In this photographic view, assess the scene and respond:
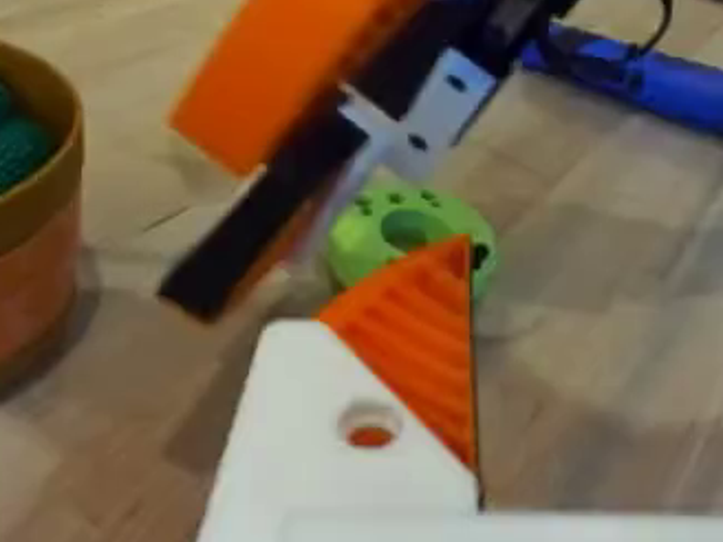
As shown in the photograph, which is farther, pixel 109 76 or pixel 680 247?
pixel 109 76

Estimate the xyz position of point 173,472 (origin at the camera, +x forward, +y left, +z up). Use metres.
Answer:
(0.322, 0.070, -0.076)

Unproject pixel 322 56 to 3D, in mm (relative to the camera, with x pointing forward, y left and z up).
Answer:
(170, 8, 45)

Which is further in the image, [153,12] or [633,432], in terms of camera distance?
[153,12]

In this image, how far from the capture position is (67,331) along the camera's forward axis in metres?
0.368

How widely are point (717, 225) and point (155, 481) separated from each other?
0.373m

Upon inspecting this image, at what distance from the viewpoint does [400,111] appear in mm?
247

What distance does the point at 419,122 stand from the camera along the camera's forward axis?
24.9cm

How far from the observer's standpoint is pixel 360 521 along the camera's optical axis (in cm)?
9.5

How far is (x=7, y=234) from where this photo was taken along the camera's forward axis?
283 millimetres

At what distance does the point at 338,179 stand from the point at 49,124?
0.141m

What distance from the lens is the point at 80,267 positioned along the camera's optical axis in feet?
1.306

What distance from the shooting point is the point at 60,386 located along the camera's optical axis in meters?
0.345

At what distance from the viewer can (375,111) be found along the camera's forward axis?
0.812 ft

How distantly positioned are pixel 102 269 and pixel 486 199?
0.219 meters

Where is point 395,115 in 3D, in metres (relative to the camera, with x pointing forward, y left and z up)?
(0.248, -0.011, 0.048)

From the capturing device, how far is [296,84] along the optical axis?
17.2 cm

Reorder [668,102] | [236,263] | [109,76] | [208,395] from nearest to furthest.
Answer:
[236,263], [208,395], [109,76], [668,102]

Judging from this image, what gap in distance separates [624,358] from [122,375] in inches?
9.29

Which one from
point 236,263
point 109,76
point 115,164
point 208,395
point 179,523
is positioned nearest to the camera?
point 236,263

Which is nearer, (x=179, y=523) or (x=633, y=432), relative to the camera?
(x=179, y=523)

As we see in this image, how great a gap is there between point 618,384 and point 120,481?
0.738 ft

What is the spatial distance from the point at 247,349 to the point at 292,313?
3.0cm
